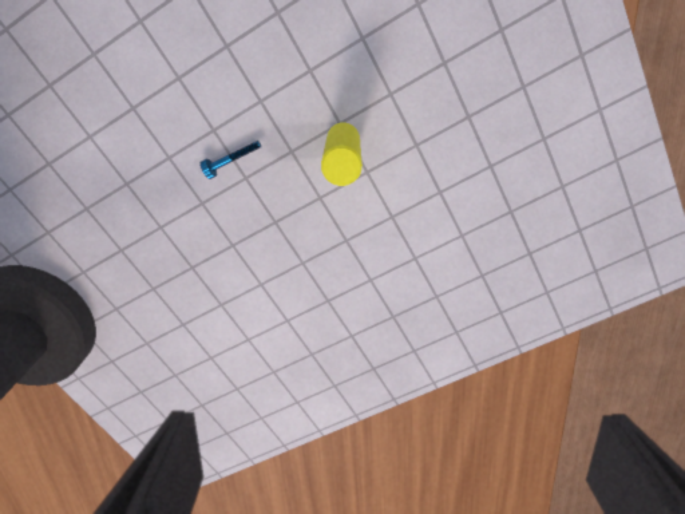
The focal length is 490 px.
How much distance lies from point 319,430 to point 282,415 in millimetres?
32

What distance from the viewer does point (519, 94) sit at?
27.8cm

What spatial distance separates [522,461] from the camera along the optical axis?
1.321 feet

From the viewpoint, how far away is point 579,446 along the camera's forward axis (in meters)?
1.37

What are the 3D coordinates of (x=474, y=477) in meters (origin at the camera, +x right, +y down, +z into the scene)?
(0.112, 0.186, 0.412)

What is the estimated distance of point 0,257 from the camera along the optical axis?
1.077ft

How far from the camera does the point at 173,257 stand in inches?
12.84

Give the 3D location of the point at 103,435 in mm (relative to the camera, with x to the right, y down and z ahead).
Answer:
(-196, 146, 398)

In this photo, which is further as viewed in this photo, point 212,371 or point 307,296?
point 212,371

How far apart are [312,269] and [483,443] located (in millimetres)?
208

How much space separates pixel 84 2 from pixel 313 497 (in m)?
0.40

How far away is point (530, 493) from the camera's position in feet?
1.37

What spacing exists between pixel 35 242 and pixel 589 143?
357mm

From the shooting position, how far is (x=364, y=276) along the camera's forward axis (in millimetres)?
330

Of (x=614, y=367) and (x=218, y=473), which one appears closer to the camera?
(x=218, y=473)

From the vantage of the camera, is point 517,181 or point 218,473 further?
point 218,473

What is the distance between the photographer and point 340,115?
11.19 inches
